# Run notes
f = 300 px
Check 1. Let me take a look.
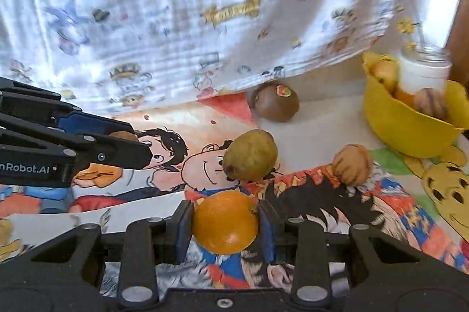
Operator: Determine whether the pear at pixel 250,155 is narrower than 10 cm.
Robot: yes
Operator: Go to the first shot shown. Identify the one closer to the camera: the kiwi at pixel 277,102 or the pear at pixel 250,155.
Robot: the pear
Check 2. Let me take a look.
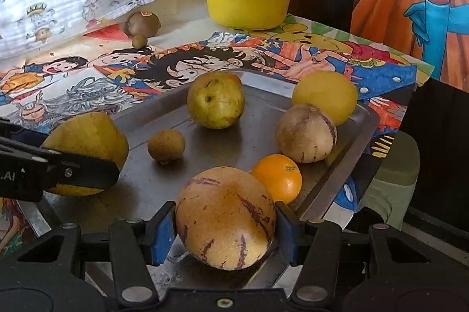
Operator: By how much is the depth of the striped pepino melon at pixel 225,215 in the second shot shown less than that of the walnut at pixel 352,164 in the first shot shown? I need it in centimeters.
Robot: 21.7 cm
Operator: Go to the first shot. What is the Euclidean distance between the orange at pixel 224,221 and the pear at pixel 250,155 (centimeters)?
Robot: approximately 19.8 cm
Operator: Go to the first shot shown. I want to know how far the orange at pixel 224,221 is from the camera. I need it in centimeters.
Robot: approximately 12.4 cm
